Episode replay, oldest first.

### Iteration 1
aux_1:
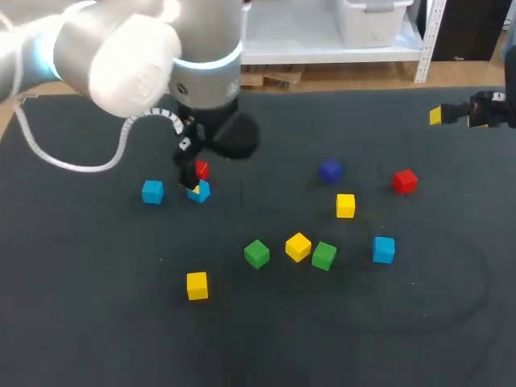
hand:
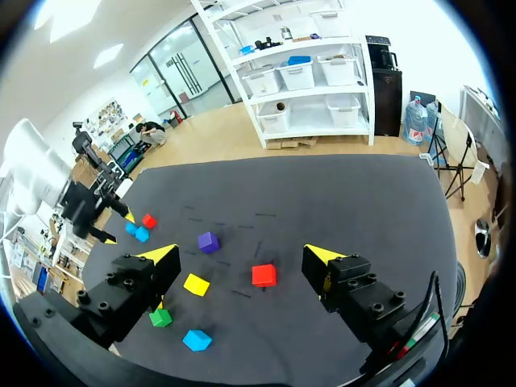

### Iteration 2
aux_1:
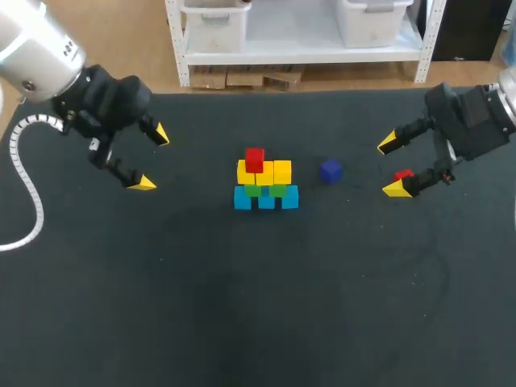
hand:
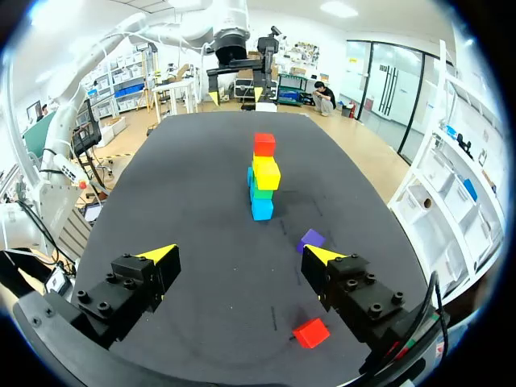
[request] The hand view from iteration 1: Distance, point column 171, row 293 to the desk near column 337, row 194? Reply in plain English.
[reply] Just about 0.40 m.
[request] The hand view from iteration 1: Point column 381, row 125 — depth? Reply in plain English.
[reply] Around 1.20 m.
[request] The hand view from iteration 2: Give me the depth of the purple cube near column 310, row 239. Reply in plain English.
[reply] It's about 0.23 m away.
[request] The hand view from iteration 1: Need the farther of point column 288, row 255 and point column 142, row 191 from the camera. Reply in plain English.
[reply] Farther: point column 142, row 191
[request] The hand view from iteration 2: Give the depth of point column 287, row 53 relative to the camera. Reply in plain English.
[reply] That's 3.28 m.
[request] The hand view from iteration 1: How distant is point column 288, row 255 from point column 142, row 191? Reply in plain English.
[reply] The distance is about 0.65 m.
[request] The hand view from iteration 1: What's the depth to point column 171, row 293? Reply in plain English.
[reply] About 0.28 m.
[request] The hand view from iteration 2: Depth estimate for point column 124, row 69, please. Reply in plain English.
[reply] It's 2.53 m away.
